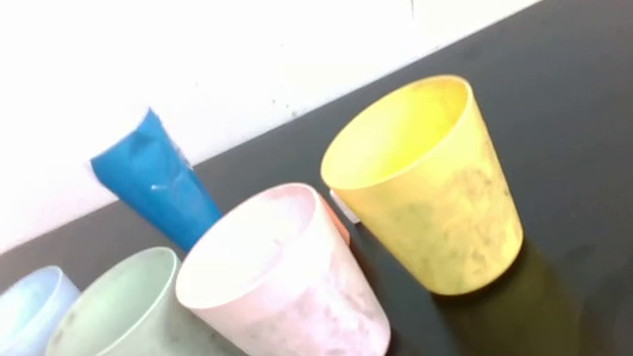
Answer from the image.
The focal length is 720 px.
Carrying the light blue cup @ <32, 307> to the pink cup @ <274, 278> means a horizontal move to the right in the frame.
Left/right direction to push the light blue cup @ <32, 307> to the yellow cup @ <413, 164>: right.
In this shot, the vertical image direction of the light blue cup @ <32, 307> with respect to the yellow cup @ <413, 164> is down.
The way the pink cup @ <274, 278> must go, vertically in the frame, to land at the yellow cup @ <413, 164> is up.
